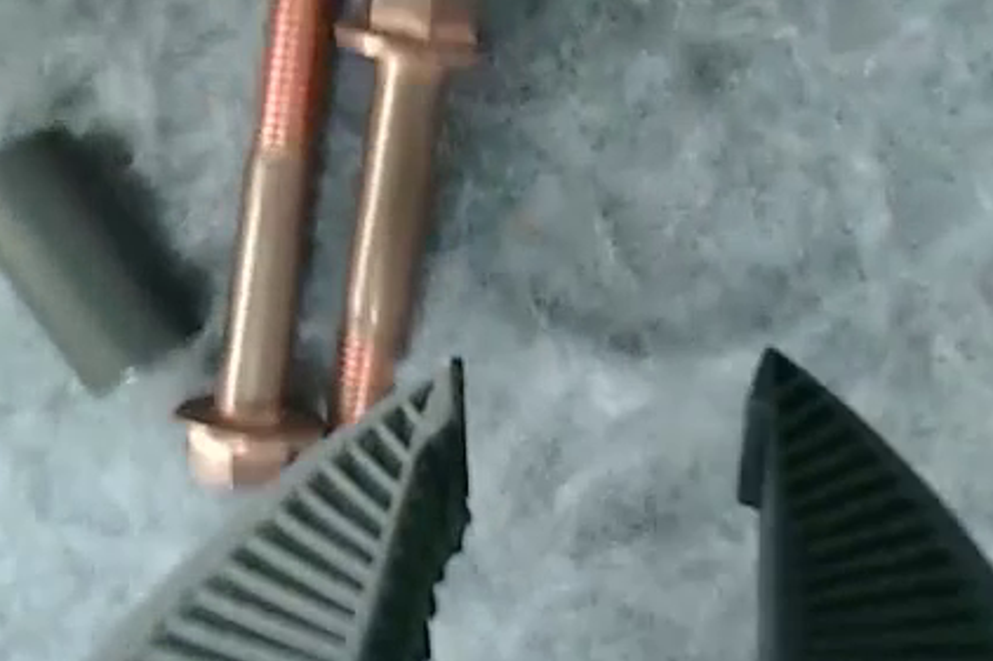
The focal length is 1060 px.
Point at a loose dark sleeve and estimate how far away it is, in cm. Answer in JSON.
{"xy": [71, 255], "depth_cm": 14.5}
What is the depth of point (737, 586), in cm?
15.1
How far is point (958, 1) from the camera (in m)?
0.132
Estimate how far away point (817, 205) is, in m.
0.140
